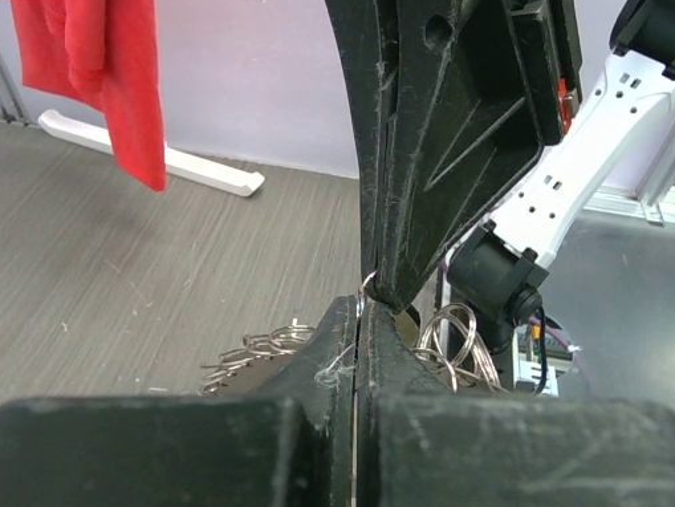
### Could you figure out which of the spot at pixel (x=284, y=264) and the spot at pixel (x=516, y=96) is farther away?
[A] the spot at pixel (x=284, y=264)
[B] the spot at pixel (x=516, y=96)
A

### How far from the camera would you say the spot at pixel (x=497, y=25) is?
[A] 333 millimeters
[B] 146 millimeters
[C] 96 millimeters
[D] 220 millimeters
B

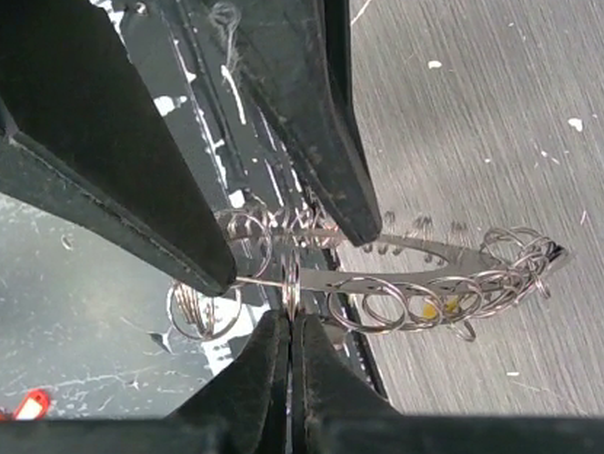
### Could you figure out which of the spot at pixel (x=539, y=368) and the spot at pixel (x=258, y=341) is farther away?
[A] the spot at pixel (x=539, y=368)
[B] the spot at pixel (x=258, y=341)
A

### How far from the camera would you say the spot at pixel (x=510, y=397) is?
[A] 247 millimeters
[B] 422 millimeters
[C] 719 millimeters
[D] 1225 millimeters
B

